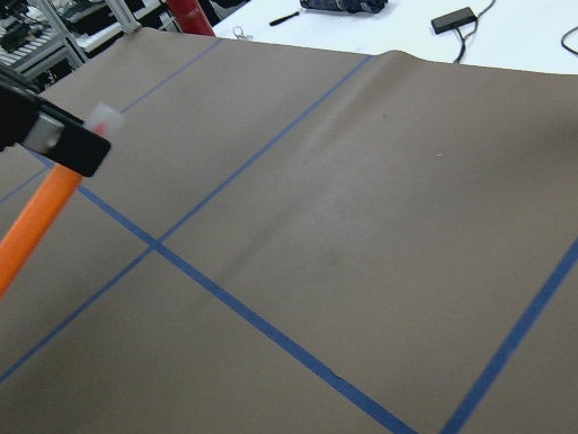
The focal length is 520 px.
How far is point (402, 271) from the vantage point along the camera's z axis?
443 millimetres

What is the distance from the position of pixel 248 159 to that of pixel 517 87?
33.0cm

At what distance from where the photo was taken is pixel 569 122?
1.591 ft

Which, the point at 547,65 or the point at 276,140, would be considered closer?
the point at 276,140

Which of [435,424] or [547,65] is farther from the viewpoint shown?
[547,65]

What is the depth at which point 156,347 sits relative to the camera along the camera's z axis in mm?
500

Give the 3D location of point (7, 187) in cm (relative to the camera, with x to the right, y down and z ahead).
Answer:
(-48.2, -5.0, 91.7)

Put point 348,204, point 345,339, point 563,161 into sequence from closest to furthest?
point 345,339 < point 563,161 < point 348,204

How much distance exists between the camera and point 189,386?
1.479 feet

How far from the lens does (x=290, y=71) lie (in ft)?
2.643

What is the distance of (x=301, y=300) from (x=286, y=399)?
0.093 metres

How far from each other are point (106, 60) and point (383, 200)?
94.0cm

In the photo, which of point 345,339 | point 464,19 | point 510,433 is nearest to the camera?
point 510,433

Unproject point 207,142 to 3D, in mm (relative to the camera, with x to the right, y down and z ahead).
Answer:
(-115, -106, 747)

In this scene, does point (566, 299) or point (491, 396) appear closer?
point (491, 396)

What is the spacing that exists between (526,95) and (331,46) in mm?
592

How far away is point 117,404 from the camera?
0.470m

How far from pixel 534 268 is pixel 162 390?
0.325 meters

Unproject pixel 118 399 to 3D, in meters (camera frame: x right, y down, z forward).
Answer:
(-0.151, 0.162, 0.472)

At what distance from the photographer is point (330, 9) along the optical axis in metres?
1.184

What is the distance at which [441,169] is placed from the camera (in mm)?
513

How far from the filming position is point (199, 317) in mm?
504

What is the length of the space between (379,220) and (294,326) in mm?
131
